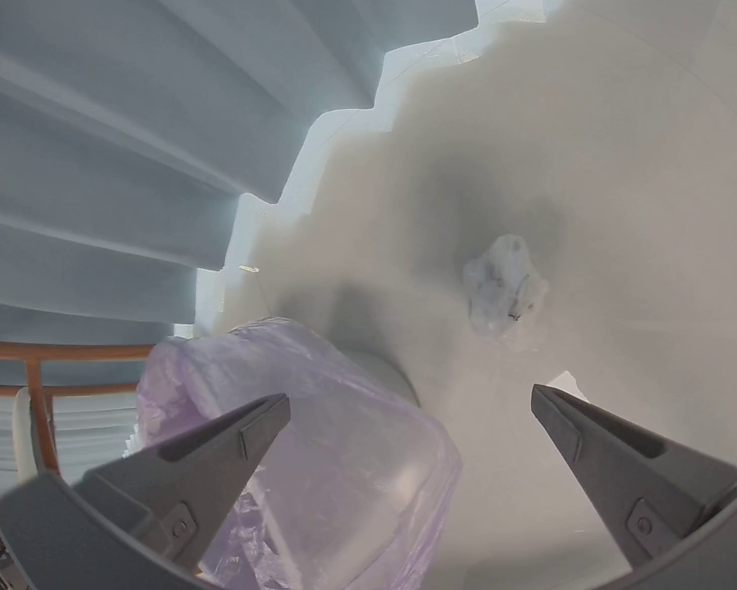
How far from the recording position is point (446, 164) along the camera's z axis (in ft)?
1.037

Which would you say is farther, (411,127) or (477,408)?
(411,127)

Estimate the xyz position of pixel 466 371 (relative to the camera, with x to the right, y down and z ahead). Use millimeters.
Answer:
(111, 90, 285)

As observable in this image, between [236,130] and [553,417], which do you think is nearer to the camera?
[553,417]

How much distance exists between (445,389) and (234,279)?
467mm

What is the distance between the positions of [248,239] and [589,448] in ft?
1.912

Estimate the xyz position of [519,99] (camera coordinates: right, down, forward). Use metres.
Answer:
(0.201, -0.268, 0.262)

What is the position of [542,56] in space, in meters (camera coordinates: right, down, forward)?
(0.250, -0.357, 0.240)

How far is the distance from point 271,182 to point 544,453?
529mm

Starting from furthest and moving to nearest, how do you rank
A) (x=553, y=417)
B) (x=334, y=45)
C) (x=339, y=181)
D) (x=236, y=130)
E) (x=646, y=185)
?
(x=339, y=181) → (x=236, y=130) → (x=334, y=45) → (x=646, y=185) → (x=553, y=417)

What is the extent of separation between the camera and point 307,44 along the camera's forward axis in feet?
0.799

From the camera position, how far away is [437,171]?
0.323 metres

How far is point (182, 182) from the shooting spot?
0.386 meters

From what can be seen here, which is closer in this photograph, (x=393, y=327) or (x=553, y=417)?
(x=553, y=417)

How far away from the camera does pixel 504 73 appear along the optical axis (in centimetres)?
27.1

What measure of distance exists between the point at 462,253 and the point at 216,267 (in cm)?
44.7

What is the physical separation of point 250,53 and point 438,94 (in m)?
0.286

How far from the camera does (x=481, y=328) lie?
9.98 inches

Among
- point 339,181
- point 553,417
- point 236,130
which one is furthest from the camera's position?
point 339,181

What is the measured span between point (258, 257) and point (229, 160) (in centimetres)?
21.0

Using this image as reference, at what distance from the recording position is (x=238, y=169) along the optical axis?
341 mm

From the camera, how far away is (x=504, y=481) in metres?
0.243

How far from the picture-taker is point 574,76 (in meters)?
0.216
